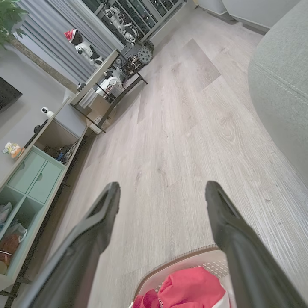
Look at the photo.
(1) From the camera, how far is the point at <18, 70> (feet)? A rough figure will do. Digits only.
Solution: 9
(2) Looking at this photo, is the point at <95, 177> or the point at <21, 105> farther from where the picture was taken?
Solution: point at <21, 105>
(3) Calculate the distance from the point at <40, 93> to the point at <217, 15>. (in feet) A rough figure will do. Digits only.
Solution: 8
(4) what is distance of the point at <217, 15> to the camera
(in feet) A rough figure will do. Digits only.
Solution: 6
